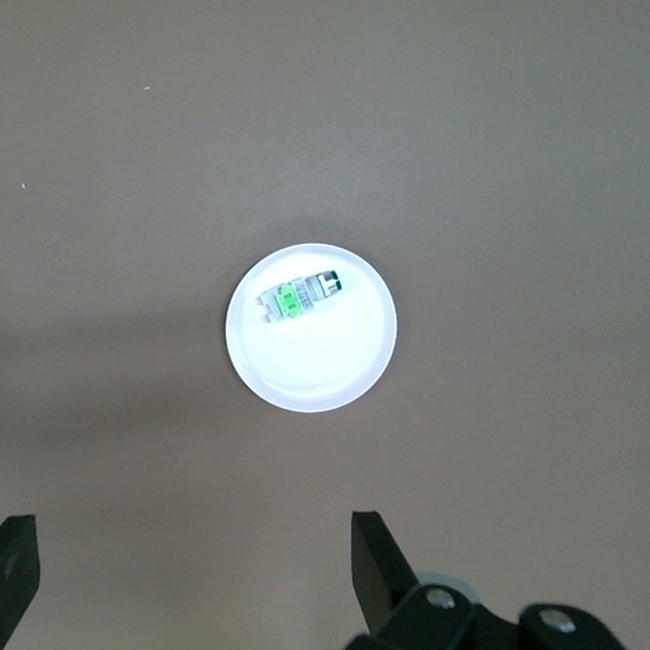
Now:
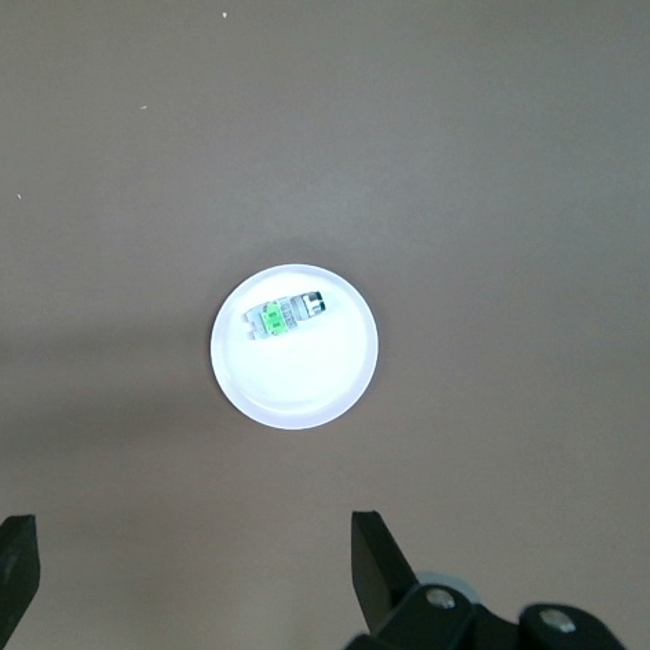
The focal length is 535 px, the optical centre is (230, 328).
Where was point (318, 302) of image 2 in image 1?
[334, 281]
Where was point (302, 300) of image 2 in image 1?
[317, 280]
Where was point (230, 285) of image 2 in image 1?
[243, 268]
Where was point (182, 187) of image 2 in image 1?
[189, 169]
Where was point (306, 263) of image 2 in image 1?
[320, 242]
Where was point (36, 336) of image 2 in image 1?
[47, 328]
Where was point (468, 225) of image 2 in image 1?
[486, 195]
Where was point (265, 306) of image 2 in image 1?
[279, 288]
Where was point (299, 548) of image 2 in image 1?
[322, 532]
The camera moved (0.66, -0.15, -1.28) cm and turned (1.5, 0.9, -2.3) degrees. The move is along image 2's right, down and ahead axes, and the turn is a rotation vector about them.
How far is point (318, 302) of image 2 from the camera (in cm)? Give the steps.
In image 1: (334, 281)
Lens distortion: small
Corrected for the turn = (334, 281) rotated by (-1.5, -0.9, 2.3) degrees = (327, 299)
Disparity in x = 327 - 318 = 9 px, too small to triangulate
Depth ~ 57.4 cm
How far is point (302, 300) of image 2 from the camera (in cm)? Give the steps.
In image 1: (317, 280)
Lens distortion: small
Corrected for the turn = (317, 280) rotated by (-1.5, -0.9, 2.3) degrees = (310, 298)
Disparity in x = 310 - 302 = 8 px, too small to triangulate
Depth ~ 57.5 cm
